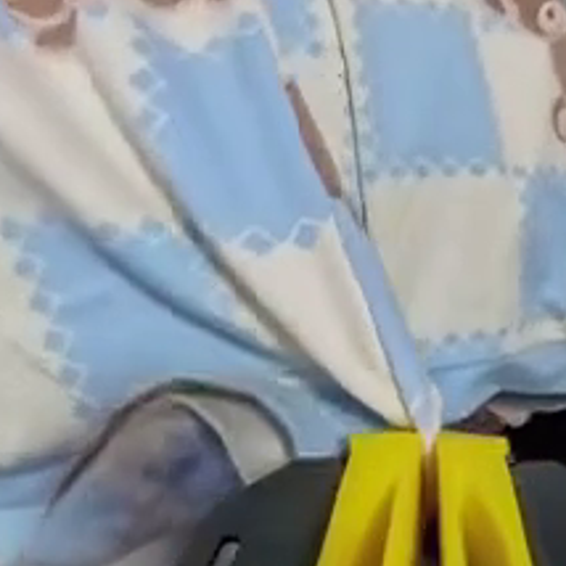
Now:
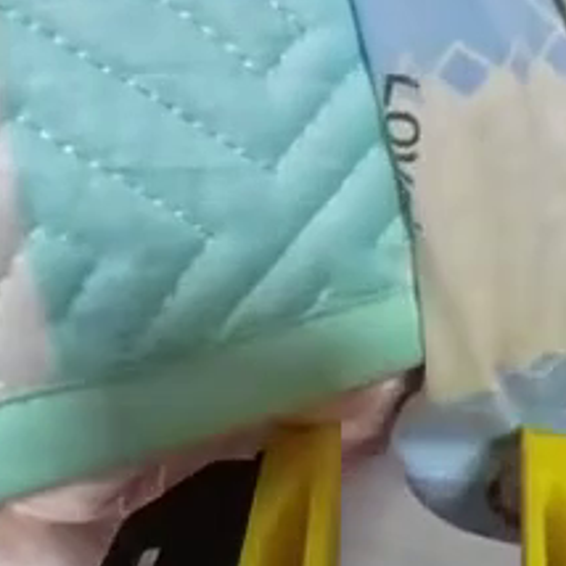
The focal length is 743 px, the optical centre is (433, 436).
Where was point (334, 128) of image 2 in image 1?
out of view
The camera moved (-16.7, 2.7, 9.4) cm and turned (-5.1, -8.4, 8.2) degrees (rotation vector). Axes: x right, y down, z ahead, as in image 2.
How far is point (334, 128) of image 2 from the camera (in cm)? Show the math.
Match in image 1: out of view, so can't triangulate
Depth by eye ≈ 13.1 cm
